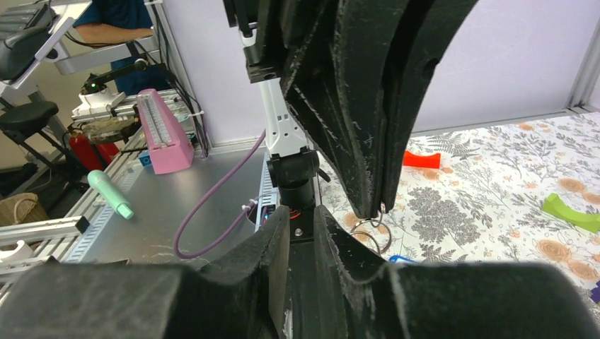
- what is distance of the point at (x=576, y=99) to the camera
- Its depth is about 82.0 cm.
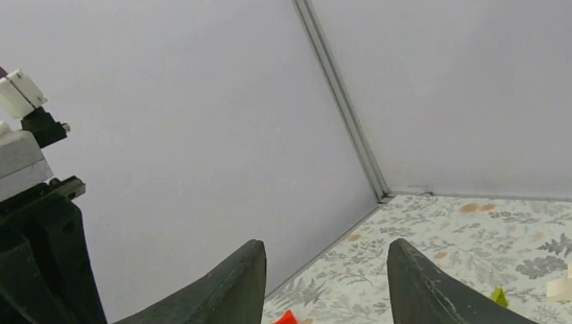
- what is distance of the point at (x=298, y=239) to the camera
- Its depth is about 107.6 cm.
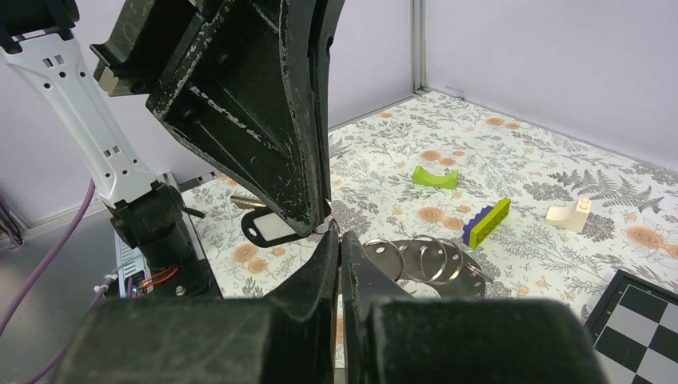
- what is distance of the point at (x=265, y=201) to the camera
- Its depth is about 15.6 cm.
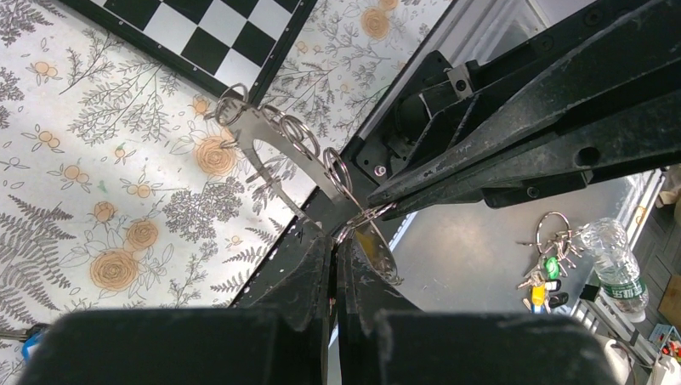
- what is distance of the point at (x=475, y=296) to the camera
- Its depth is about 53.9 cm.
